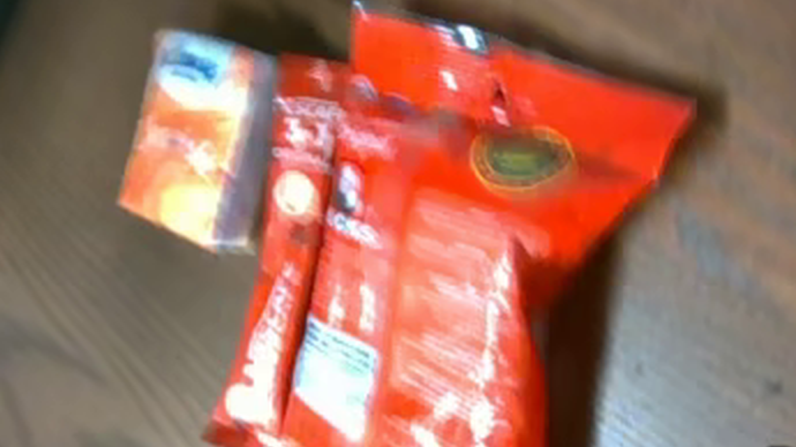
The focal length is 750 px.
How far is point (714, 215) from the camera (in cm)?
21.8
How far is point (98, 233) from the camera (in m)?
0.35
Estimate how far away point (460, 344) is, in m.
0.21
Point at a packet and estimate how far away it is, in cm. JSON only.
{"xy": [199, 157], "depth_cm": 27.7}
